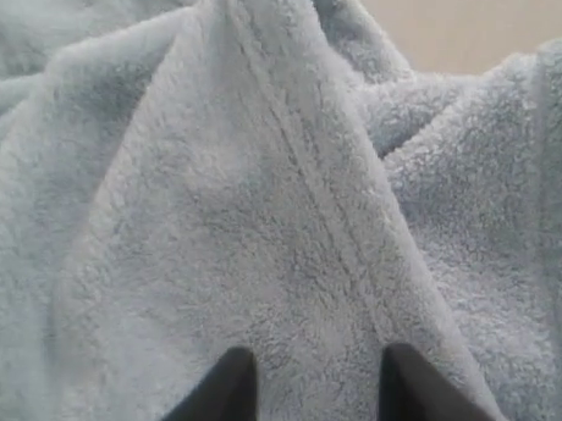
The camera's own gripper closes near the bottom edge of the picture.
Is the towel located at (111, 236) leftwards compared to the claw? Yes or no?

Yes.

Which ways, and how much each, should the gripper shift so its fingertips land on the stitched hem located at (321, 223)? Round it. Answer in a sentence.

Move 0 centimetres left, 1 centimetre up and 10 centimetres forward.

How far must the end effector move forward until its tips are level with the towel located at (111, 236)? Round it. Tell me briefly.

9 centimetres.

